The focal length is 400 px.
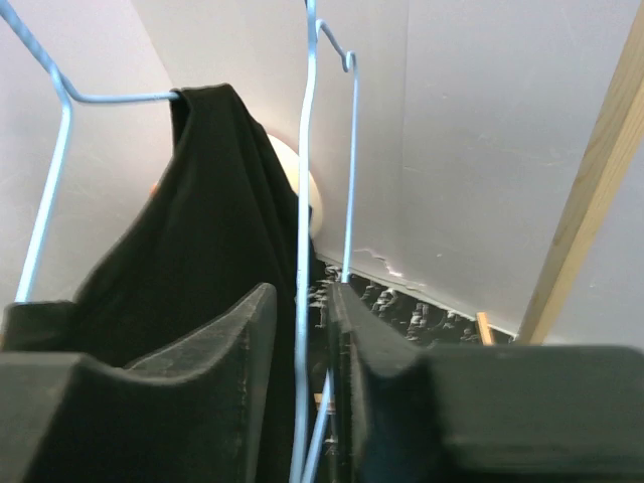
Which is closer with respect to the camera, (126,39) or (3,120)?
(3,120)

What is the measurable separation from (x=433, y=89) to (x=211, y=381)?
1.416 ft

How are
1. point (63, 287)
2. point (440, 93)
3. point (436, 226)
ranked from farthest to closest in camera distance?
point (63, 287)
point (436, 226)
point (440, 93)

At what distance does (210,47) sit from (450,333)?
0.550 metres

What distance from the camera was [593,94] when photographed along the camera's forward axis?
0.344 metres

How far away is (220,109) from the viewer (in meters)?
0.348

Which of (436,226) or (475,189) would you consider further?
(436,226)

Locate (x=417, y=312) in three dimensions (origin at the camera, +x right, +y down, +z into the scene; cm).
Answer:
(15.2, 10.8, 63.9)

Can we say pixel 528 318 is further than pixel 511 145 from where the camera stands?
No

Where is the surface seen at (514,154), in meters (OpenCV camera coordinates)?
(0.206, -0.097, 0.422)

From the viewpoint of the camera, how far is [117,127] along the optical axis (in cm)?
60.6

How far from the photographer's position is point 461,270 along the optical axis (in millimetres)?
583

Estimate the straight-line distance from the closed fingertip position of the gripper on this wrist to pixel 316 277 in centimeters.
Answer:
57.7

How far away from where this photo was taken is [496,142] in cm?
42.4

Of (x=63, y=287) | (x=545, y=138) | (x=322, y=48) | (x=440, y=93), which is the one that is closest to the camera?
(x=545, y=138)

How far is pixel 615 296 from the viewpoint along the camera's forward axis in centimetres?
46.4

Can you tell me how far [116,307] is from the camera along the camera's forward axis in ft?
0.688

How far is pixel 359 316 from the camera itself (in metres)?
0.108

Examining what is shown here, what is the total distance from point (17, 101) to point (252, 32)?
1.015 ft

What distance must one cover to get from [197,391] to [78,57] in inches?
25.12

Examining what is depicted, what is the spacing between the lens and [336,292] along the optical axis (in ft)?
0.435

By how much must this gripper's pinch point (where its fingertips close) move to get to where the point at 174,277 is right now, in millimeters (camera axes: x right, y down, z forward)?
(-92, 5, 117)

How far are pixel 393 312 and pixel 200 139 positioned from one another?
17.35 inches

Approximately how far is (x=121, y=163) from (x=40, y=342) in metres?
0.548

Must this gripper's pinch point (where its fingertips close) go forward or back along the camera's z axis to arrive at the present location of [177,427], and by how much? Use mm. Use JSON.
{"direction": "back", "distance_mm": 96}

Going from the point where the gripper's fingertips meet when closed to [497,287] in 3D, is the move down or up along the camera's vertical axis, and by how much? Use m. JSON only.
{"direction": "down", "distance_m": 0.043}

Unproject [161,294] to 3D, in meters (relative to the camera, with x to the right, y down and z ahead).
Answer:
(-0.103, 0.031, 0.252)
